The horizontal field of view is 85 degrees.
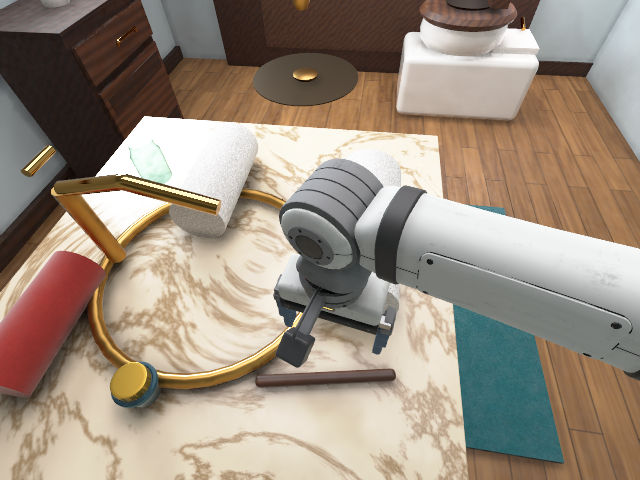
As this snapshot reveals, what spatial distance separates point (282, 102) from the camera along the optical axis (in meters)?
1.153

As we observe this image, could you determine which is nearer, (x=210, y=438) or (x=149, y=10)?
(x=210, y=438)

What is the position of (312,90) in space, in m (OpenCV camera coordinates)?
(-0.026, -0.513, 1.195)

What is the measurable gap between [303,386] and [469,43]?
7.753ft

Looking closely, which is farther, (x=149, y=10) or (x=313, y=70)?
(x=149, y=10)

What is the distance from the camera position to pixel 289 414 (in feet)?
1.871

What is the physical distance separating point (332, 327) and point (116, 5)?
209.5cm

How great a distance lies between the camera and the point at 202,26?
121.54 inches

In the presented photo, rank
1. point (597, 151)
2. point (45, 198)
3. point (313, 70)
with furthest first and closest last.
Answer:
point (597, 151) > point (45, 198) > point (313, 70)

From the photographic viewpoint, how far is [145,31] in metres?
2.014

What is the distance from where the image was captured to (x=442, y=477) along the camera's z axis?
1.680 ft

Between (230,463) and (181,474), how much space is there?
0.073 meters

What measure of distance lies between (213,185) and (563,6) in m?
3.180

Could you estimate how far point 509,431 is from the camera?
1294mm

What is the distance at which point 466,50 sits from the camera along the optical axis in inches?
87.07

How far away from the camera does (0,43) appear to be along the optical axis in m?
1.580

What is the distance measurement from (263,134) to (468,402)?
49.28 inches

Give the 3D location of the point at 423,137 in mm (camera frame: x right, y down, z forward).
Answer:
(304, -301, 1021)

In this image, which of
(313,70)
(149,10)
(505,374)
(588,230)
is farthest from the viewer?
(149,10)

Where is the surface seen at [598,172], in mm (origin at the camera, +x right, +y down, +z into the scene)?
(1753, -425, 2190)

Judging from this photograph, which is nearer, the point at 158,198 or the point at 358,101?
the point at 158,198

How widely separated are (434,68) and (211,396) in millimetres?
2420

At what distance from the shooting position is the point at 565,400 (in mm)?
1380
